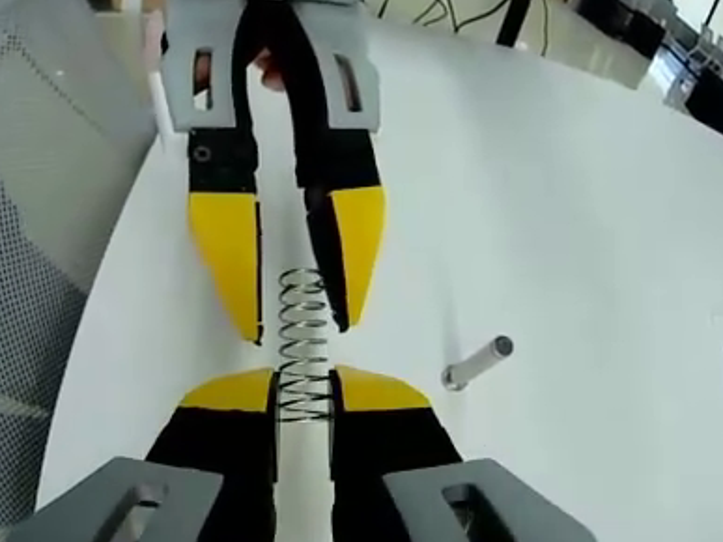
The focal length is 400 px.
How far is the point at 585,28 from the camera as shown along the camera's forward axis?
3.395 metres

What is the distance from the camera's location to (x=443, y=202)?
302 mm

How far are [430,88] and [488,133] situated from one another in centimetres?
8.2

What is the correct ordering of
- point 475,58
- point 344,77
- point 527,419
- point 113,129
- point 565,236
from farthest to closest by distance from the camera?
point 475,58, point 565,236, point 113,129, point 527,419, point 344,77

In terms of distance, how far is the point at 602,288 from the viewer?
293mm

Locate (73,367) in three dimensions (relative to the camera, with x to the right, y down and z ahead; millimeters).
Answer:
(-155, 62, 175)

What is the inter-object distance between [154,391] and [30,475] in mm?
111

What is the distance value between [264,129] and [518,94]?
324 mm

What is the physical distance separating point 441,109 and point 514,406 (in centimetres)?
28.6

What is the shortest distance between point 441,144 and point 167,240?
0.245m

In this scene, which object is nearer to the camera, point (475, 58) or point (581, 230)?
point (581, 230)

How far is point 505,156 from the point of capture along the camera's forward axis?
0.355 m

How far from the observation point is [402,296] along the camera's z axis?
25.1 cm

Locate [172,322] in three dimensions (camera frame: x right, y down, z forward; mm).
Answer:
(-105, 32, 206)

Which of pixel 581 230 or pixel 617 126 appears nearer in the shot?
pixel 581 230

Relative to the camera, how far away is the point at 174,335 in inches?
7.98

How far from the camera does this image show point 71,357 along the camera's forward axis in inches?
6.98

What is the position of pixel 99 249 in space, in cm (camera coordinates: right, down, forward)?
(-18.5, -0.9, 23.9)

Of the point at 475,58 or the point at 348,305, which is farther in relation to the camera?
the point at 475,58

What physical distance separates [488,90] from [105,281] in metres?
0.436

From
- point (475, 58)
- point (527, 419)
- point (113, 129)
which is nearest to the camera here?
point (527, 419)

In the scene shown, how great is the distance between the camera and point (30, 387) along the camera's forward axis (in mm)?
169

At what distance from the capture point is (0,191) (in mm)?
152
